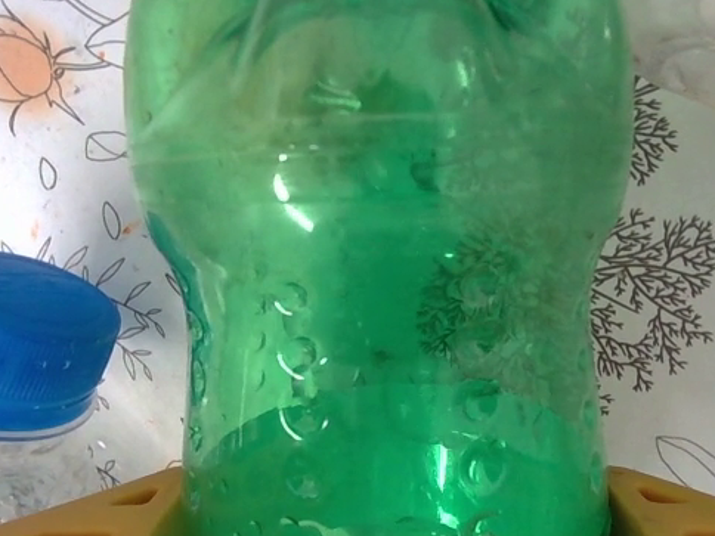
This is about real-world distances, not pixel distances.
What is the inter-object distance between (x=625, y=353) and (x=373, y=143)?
7.4 cm

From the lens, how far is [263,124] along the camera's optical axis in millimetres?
67

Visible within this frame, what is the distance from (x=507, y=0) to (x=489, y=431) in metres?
0.053

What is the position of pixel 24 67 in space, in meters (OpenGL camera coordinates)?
(-0.065, 0.039, -0.118)

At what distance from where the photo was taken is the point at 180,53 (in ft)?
0.248

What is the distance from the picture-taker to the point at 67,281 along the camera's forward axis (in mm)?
104

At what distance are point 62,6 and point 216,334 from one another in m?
0.082

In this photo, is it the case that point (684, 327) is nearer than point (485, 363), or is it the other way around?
point (485, 363)

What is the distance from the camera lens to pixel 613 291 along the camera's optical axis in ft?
0.353

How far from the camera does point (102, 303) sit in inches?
4.04

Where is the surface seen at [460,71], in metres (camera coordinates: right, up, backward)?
(0.012, 0.022, -0.065)

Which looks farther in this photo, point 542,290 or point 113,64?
point 113,64

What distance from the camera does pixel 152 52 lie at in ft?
0.250

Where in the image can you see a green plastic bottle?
[378,301]

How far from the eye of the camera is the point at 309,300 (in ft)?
0.215

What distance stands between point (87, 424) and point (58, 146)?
0.196 ft

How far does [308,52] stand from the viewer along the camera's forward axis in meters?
0.066

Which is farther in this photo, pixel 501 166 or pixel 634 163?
pixel 634 163
